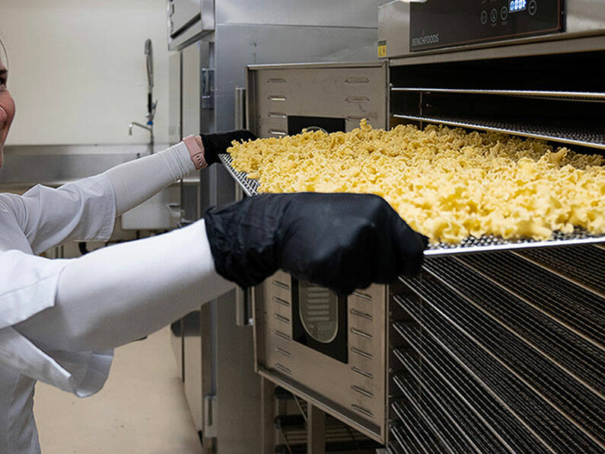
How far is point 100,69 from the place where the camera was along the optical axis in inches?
263

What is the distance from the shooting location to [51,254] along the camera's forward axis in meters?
6.67

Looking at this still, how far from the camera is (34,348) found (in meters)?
0.98

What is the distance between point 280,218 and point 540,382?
2.29 ft

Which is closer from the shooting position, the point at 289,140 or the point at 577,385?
the point at 577,385

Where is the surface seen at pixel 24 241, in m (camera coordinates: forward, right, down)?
(1.70, -0.56, 0.03)

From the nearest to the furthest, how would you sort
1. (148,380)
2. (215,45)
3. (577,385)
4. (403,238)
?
(403,238)
(577,385)
(215,45)
(148,380)

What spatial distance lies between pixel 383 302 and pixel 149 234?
5.39 meters

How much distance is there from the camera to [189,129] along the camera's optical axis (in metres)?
3.48

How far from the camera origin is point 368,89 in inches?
85.5

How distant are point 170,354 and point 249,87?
107 inches

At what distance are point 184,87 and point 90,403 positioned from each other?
1.71m

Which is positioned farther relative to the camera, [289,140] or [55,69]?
[55,69]

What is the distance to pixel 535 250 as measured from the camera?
1503 millimetres

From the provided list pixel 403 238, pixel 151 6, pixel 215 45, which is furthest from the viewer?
pixel 151 6

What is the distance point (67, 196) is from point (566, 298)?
3.72 ft

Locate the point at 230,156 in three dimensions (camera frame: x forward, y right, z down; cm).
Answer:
(201, -17, -17)

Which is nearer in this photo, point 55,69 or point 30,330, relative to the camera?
point 30,330

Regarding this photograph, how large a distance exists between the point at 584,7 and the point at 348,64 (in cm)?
121

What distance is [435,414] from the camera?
1639 mm

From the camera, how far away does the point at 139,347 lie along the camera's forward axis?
530 centimetres

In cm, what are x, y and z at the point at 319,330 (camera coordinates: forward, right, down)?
(208, 4, 26)

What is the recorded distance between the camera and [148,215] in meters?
5.77
